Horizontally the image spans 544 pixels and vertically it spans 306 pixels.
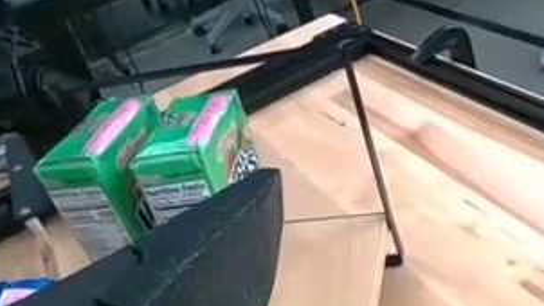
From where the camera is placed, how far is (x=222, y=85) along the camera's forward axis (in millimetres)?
761

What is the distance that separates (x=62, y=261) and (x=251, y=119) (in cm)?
24.0

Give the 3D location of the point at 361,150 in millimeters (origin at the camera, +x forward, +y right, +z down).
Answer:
(577, 88, -2)

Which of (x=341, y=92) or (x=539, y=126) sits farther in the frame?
(x=341, y=92)

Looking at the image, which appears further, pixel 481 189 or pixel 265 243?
pixel 481 189

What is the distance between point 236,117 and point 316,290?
12.0cm

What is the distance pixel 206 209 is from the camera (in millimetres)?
91

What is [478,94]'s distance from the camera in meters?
0.57

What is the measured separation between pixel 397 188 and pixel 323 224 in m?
0.11

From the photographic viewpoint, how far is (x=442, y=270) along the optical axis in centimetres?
41.8

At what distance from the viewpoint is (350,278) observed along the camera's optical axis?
1.256ft

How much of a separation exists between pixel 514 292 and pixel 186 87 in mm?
565

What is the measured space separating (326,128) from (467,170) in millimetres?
178

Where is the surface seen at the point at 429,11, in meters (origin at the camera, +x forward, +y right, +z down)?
(2.877, 0.801, -0.721)

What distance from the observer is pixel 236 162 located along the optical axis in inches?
14.57

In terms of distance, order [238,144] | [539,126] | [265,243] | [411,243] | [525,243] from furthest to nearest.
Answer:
[539,126], [411,243], [525,243], [238,144], [265,243]

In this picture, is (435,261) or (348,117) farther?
(348,117)

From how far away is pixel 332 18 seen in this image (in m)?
0.89

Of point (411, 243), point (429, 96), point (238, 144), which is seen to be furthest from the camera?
point (429, 96)

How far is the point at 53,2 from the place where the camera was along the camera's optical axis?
3.216 ft

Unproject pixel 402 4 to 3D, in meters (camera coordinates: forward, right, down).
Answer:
(3.084, 0.706, -0.807)

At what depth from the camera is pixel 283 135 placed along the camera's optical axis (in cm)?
64.9
